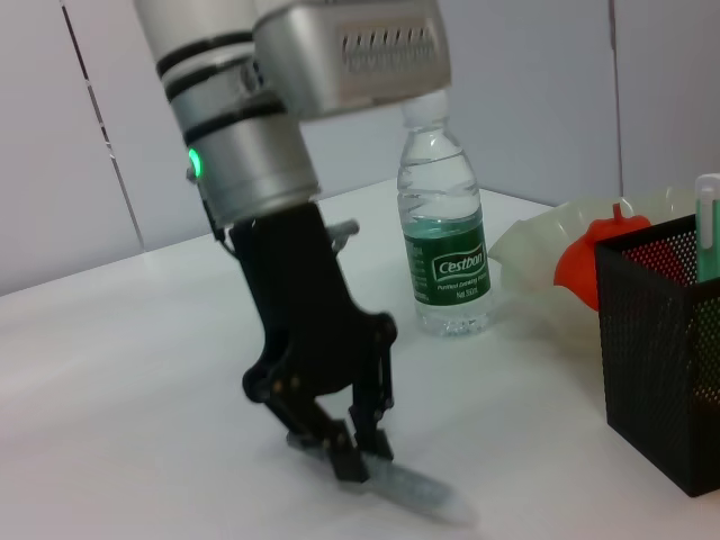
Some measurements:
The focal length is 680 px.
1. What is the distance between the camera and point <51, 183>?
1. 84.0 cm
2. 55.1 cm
1. 84.0 cm
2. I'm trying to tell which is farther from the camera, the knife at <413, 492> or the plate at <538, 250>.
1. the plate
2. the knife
1. the plate
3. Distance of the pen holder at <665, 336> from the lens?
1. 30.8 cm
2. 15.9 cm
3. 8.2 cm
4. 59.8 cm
1. 30.8 cm
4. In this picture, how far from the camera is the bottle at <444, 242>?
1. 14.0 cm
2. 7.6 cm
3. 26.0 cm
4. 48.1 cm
4. 48.1 cm
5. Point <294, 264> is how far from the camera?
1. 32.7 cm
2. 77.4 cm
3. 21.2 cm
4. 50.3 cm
1. 32.7 cm
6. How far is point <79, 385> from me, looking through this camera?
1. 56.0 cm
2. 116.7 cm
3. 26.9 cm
1. 56.0 cm
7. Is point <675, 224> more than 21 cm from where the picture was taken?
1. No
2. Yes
2. Yes
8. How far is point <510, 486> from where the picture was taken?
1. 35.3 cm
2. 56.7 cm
1. 35.3 cm
